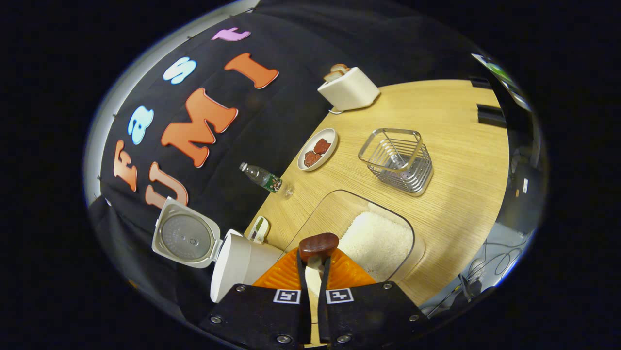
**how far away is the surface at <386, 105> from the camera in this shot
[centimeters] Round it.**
About 40 centimeters

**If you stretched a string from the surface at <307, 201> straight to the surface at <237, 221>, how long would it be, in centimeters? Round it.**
About 61 centimeters

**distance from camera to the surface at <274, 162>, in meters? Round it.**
About 0.77 meters

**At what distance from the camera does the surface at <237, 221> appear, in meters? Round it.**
About 0.83 meters

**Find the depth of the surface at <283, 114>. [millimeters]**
About 689 millimeters

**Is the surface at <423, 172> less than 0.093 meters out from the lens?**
No

